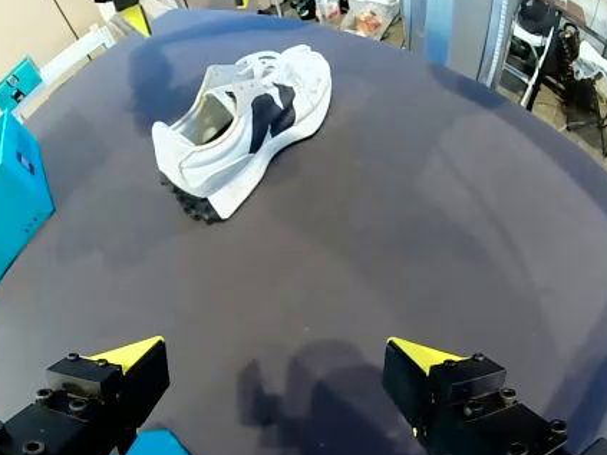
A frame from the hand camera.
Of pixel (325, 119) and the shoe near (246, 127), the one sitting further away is pixel (325, 119).
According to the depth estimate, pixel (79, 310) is 29.6 centimetres from the camera.
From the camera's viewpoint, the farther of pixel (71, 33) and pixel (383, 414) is pixel (71, 33).
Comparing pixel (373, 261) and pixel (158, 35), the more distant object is pixel (158, 35).
